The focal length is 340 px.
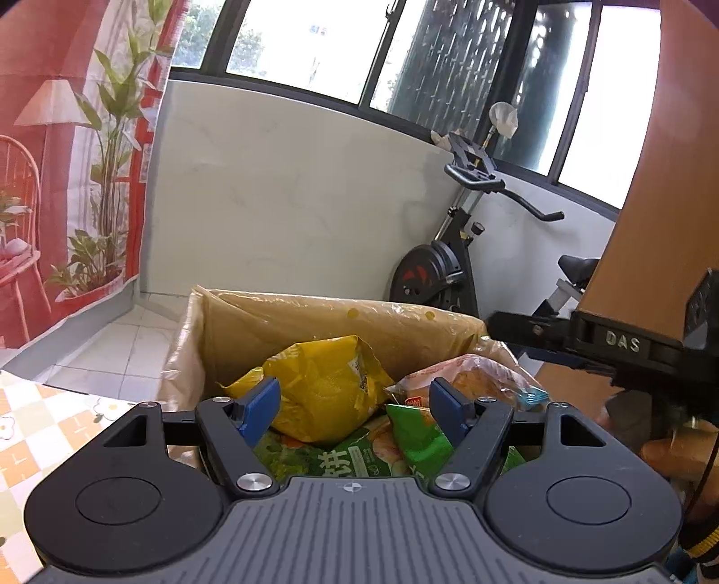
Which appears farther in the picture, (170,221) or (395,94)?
(395,94)

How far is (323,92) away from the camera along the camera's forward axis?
1352 millimetres

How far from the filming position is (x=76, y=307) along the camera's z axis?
817 mm

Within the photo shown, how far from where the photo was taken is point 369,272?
1.731 metres

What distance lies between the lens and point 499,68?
146.8 cm

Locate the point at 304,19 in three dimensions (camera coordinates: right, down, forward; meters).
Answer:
(-0.236, -1.322, 1.124)

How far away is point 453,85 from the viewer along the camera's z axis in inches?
59.27

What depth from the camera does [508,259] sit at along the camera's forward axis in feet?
4.512

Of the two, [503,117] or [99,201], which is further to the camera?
[503,117]

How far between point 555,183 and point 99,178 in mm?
1800

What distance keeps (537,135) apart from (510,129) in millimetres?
152

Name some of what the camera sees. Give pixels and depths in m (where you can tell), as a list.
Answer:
- cardboard box (279, 324): 0.277 m
- clear-wrapped bread pack (477, 378)
- green snack packet (418, 438)
- yellow snack bag (324, 387): 0.242 m

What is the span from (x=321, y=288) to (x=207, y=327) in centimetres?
144.4

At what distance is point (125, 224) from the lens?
3.179 feet

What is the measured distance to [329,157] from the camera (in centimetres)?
137.7

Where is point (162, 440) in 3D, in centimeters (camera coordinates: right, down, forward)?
(-4.8, 3.4, 7.0)

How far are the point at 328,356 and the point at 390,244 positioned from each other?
1.489m
